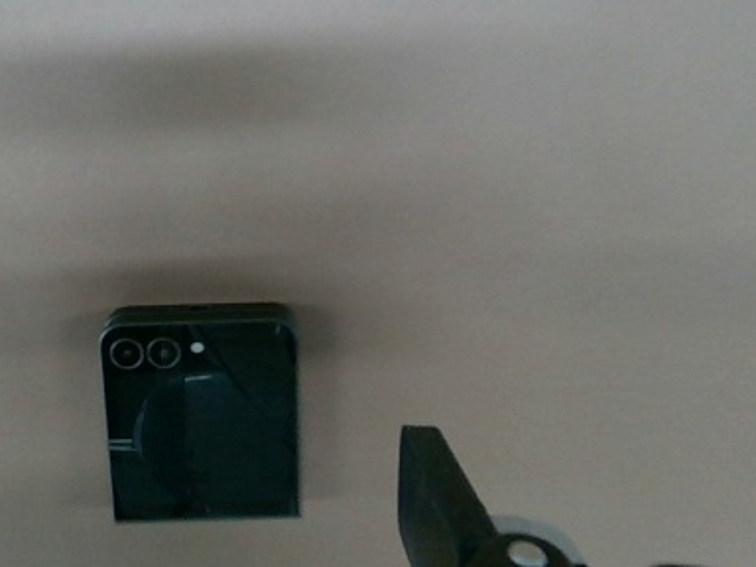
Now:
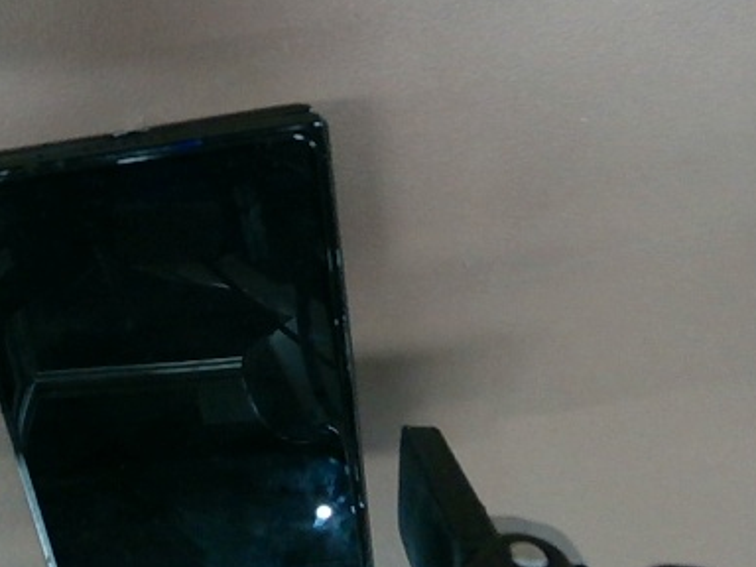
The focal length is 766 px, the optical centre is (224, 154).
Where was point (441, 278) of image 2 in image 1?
out of view
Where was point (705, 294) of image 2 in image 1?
[22, 396]
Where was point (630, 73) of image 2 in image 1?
out of view
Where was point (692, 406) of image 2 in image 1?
[30, 466]
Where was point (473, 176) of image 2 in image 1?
out of view
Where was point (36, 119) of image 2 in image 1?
out of view
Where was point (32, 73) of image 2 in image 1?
out of view
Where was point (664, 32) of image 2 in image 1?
out of view
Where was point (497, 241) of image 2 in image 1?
out of view
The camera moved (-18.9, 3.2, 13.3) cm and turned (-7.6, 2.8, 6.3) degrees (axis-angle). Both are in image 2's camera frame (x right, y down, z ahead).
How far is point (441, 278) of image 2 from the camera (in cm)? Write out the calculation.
In image 1: out of view, so can't triangulate
Depth by eye ≈ 15.9 cm
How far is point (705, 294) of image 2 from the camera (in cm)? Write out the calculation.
In image 1: (22, 396)
Lens distortion: small
Without the rotation = (22, 396) rotated by (7.6, -2.8, -6.3) degrees = (11, 313)
Disparity in x = 11 − 705 = -694 px
Pixels from centre = 11 − 224 = -213 px
Depth = (focal length × move right − pixels from centre × move ahead) ÷ disparity = (766 × (-18.9) − (-213) × 13.3) ÷ (-694) = (-14477.4 − (-2832.9)) ÷ (-694) = -11644.5 ÷ (-694) = 16.8 cm
